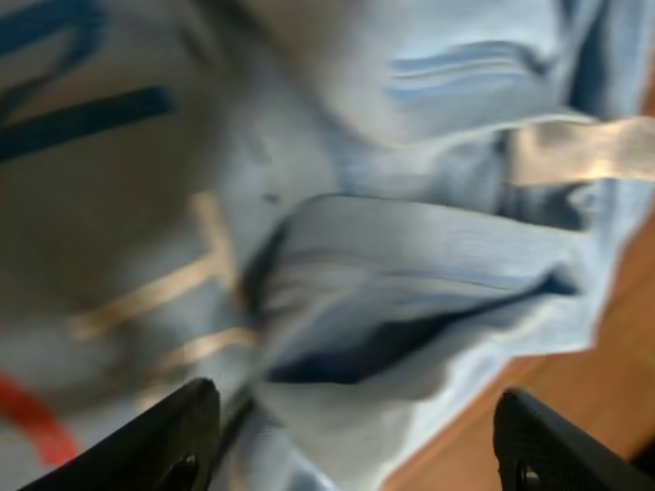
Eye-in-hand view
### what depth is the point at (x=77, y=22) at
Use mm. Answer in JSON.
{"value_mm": 82}

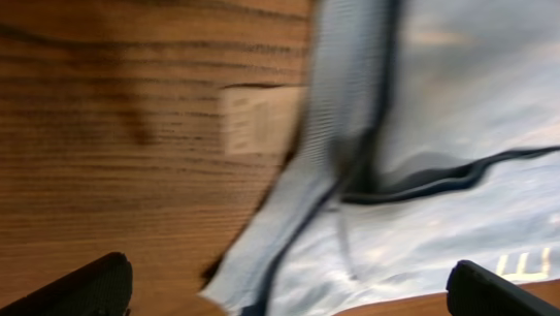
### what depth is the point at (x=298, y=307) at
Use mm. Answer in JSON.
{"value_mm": 199}

